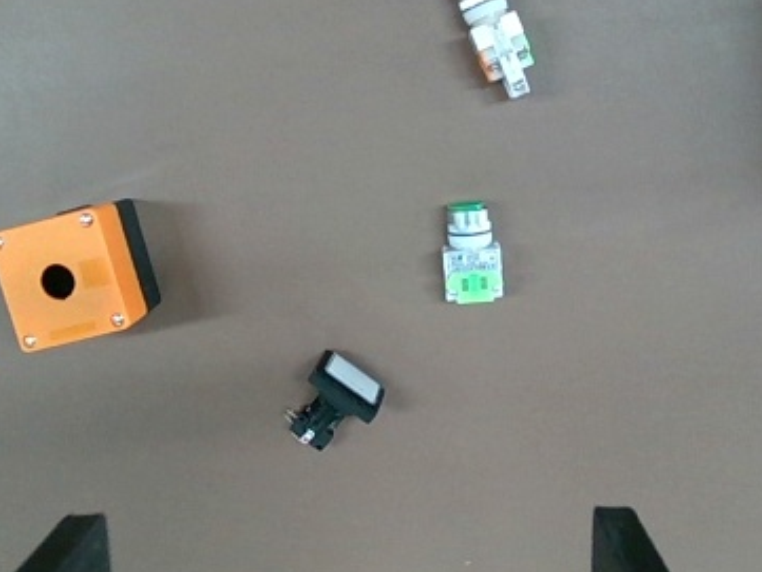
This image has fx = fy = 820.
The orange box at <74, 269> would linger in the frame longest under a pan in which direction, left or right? left
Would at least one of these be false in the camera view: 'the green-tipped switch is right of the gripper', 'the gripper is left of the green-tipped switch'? no
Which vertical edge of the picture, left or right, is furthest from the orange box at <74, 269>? right
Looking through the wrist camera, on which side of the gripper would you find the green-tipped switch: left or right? right
